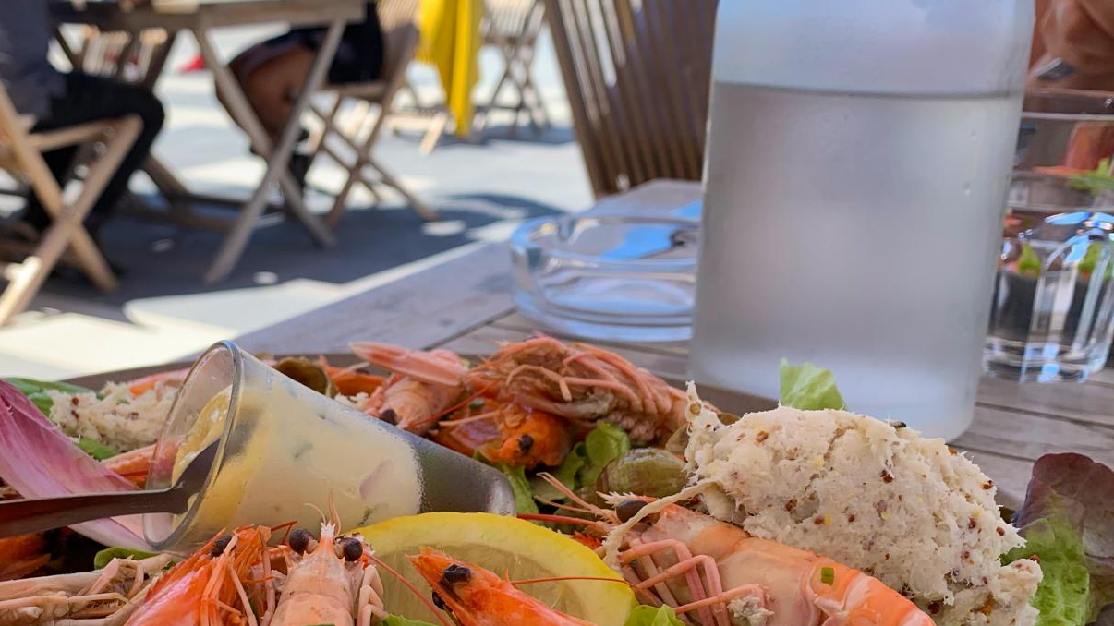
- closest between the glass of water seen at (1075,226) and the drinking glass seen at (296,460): the drinking glass
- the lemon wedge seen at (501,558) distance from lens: 31 centimetres
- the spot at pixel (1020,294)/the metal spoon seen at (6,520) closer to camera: the metal spoon seen at (6,520)
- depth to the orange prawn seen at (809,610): 30 centimetres
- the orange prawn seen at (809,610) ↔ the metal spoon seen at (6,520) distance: 16 centimetres
